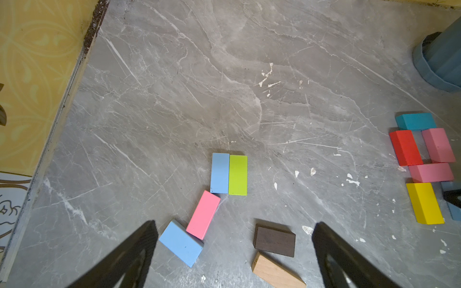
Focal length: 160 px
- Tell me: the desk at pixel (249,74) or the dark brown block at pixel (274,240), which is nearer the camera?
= dark brown block
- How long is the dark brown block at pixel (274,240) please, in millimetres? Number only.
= 62
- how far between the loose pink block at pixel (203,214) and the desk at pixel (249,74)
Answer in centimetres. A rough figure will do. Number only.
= 26
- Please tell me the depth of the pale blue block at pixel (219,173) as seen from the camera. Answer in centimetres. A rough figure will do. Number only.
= 26
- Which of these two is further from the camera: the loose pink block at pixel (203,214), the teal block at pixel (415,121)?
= teal block
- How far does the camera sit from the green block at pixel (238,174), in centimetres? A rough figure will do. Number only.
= 26
